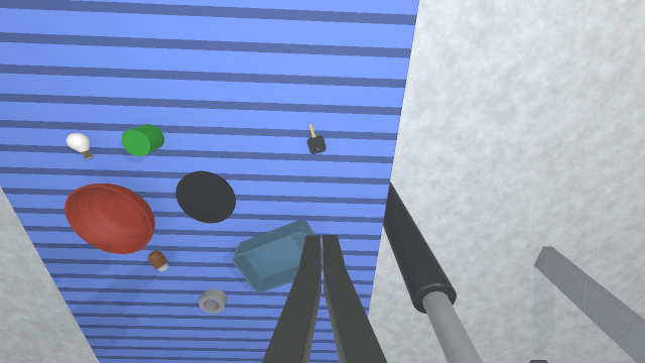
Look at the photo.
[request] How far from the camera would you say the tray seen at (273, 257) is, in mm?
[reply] 492 mm
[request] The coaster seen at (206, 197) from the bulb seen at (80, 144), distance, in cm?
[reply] 19.0 cm
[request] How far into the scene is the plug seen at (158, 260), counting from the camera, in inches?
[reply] 18.6 in
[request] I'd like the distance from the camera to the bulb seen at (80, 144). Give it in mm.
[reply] 375 mm
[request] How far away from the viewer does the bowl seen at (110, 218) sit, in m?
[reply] 0.449 m
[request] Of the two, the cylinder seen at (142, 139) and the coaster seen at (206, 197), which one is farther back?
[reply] The coaster
